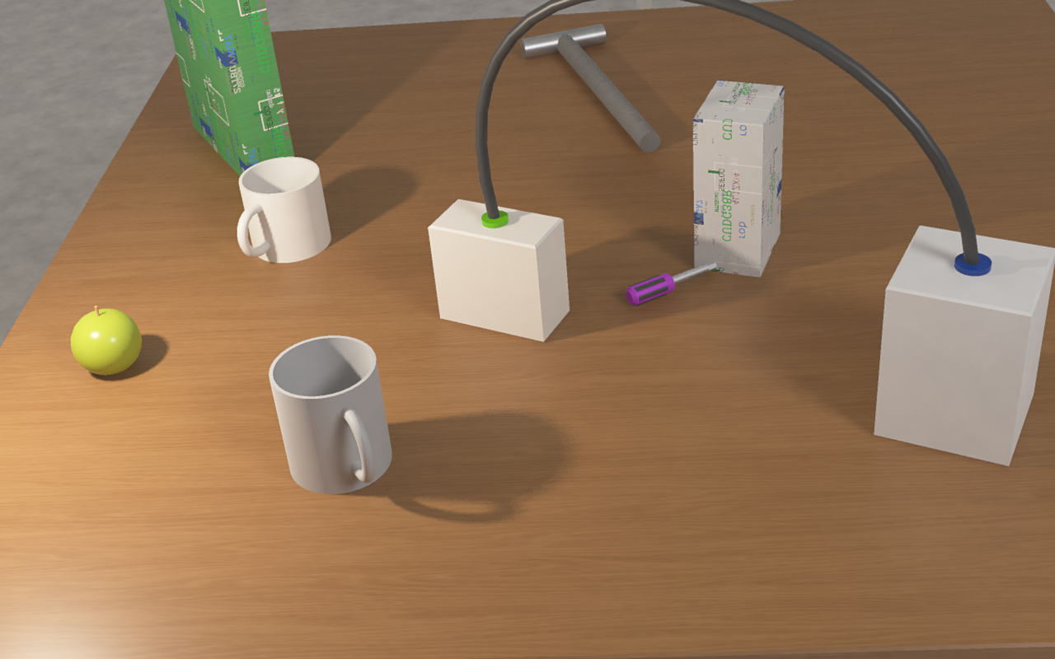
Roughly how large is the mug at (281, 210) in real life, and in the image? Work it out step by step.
Physical size ≈ 8.9 cm
Edge pixels: (240, 218), (324, 203)
Size in the image = √((324 − 240)² + (218 − 203)²) = 85 px
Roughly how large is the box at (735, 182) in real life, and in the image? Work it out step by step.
Physical size ≈ 18.2 cm
Edge pixels: (733, 274), (739, 83)
Size in the image = √((739 − 733)² + (274 − 83)²) = 191 px
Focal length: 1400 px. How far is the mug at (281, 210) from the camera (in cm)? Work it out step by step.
Distance from the camera = focal length × physical size / size in the image = 1400 × 8.9 / 85 = 146.6 cm
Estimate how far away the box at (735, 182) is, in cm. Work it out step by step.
Distance from the camera = focal length × physical size / size in the image = 1400 × 18.2 / 191 = 133.4 cm
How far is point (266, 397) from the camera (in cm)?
124.6
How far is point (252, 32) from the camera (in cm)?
149.2
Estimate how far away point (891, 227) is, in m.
1.404
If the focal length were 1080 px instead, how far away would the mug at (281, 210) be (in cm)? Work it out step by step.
Distance from the camera = focal length × physical size / size in the image = 1080 × 8.9 / 85 = 113.1 cm
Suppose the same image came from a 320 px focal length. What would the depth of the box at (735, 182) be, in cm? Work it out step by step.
Distance from the camera = focal length × physical size / size in the image = 320 × 18.2 / 191 = 30.5 cm
